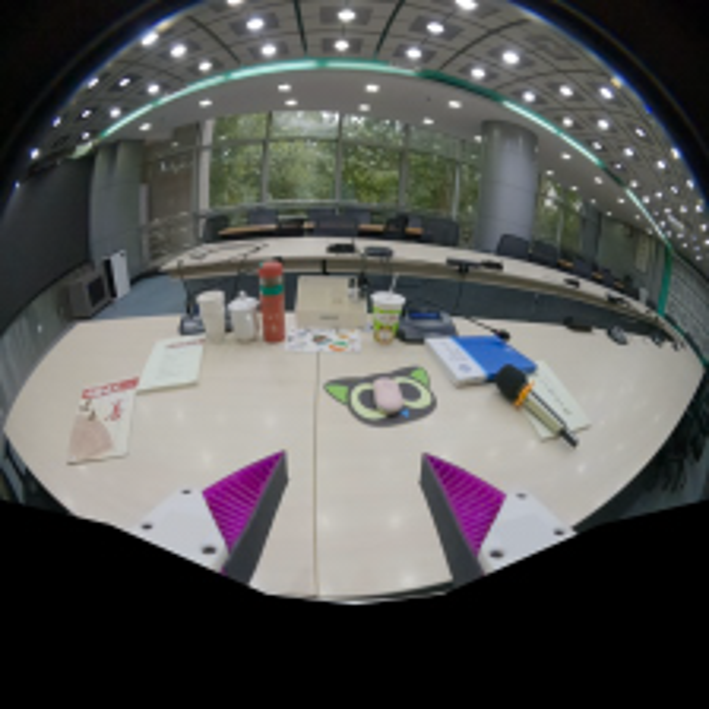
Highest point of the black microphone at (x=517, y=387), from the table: 6.9 cm.
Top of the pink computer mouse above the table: 3.2 cm.
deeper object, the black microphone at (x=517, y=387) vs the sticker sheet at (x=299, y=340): The sticker sheet.
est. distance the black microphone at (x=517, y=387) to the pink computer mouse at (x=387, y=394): 30.4 cm.
